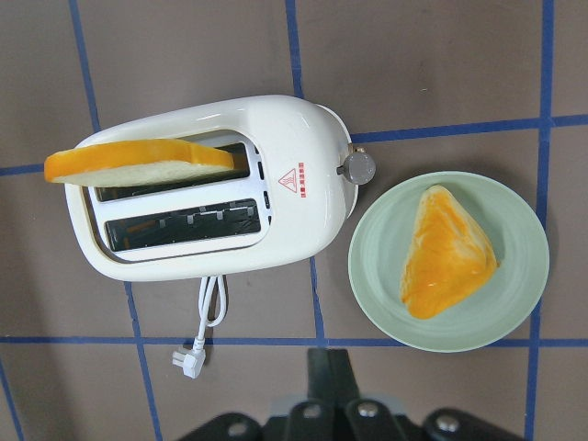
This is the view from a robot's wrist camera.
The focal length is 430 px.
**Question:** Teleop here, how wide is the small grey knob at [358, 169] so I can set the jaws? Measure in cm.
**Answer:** Looks like 2.4 centimetres.

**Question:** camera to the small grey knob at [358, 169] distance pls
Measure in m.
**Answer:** Depth: 0.316 metres.

